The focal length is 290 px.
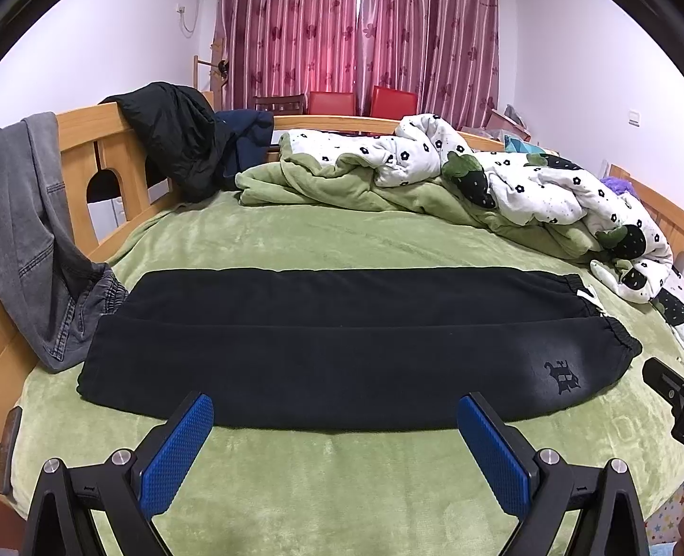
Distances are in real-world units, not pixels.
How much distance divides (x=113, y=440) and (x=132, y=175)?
0.683 metres

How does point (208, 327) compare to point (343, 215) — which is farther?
point (343, 215)

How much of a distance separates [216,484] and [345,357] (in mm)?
208

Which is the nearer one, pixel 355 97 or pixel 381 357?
pixel 381 357

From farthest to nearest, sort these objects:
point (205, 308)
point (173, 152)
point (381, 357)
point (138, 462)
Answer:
point (173, 152) → point (205, 308) → point (381, 357) → point (138, 462)

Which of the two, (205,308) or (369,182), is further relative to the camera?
(369,182)

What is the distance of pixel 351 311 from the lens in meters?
0.444

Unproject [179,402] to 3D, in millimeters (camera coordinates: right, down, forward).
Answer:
(-185, 137, 271)

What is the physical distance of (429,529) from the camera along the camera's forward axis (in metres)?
0.182

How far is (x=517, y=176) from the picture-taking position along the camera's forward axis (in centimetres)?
69.7

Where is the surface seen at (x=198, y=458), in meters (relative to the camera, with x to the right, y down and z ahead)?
(-0.146, 0.178, 0.226)

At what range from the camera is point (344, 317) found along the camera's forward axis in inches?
16.90

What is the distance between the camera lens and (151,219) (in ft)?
2.296

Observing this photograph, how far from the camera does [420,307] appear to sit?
459 millimetres

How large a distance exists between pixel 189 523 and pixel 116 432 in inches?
5.69

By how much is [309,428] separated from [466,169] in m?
0.771

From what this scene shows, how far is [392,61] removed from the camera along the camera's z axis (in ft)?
6.106

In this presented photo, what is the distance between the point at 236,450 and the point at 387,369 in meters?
0.194

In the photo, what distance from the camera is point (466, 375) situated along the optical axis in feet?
1.064

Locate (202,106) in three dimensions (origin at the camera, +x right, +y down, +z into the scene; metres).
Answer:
(-0.411, -0.533, 0.698)

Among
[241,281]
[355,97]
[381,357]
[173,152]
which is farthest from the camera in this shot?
[355,97]

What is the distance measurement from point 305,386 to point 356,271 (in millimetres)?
267

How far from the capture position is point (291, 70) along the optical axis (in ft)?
6.216
